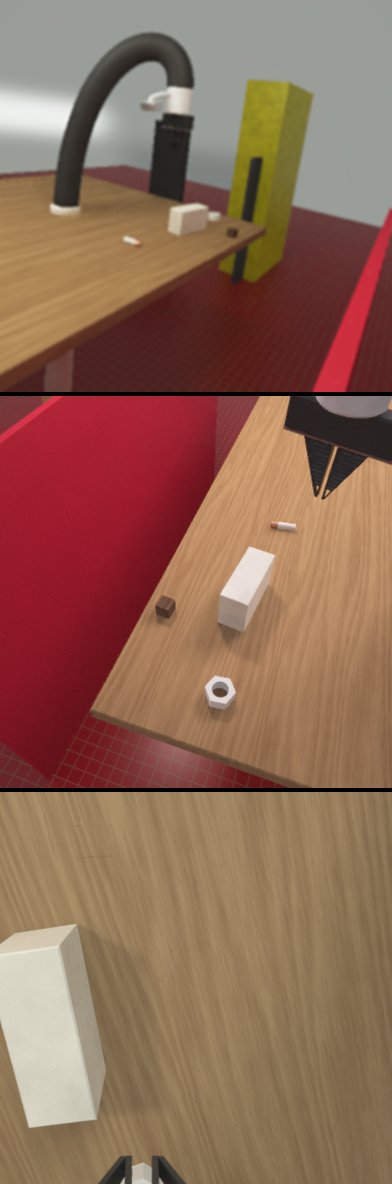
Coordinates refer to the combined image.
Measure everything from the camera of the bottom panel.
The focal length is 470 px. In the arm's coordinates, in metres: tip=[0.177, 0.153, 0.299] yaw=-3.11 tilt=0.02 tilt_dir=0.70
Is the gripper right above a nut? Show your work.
Nut: at (141, 1179)
Spot straight below the gripper: (146, 963)
Gap right in the picture ≈ -0.004 m
Gap up in the picture ≈ -0.182 m
Picture right, in the arm's axes = (cos(yaw), sin(yaw)) = (cos(-3.11), sin(-3.11)) = (-1.000, -0.032)
Picture up, in the arm's axes = (-sin(yaw), cos(yaw)) = (0.032, -1.000)
Move = gap right × picture right + gap up × picture up = -0.004 × (-1.000, -0.032) + (-0.182) × (0.032, -1.000) = (-0.002, 0.182) m
New position = tip + move = (0.177, 0.153) + (-0.002, 0.182) = (0.175, 0.335) m
Distance to move = √((-0.002)² + 0.182²) = 0.182 m
Lined up (within 0.02 m)? 0.182 ≥ 0.02, so no
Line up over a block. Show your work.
Block: at (48, 1024)
Spot straight below the gripper: (146, 963)
Gap right in the picture ≈ -0.061 m
Gap up in the picture ≈ -0.020 m
Picture right, in the arm's axes = (cos(yaw), sin(yaw)) = (cos(-3.11), sin(-3.11)) = (-1.000, -0.032)
Picture up, in the arm's axes = (-sin(yaw), cos(yaw)) = (0.032, -1.000)
Move = gap right × picture right + gap up × picture up = -0.061 × (-1.000, -0.032) + (-0.020) × (0.032, -1.000) = (0.060, 0.022) m
New position = tip + move = (0.177, 0.153) + (0.060, 0.022) = (0.237, 0.175) m
Distance to move = √(0.060² + 0.022²) = 0.064 m
Lined up to begin with (within 0.02 m)? 0.064 ≥ 0.02, so no
